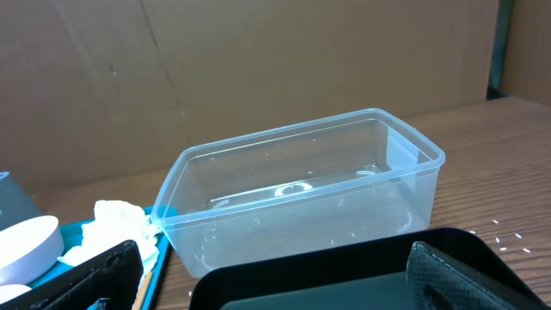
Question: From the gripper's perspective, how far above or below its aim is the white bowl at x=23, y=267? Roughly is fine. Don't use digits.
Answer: Down: two hundred three millimetres.

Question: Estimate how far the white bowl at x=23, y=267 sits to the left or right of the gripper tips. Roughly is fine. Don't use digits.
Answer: Left: three hundred fifteen millimetres.

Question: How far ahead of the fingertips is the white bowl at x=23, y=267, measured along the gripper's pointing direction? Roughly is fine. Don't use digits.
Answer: One hundred eighty-four millimetres.

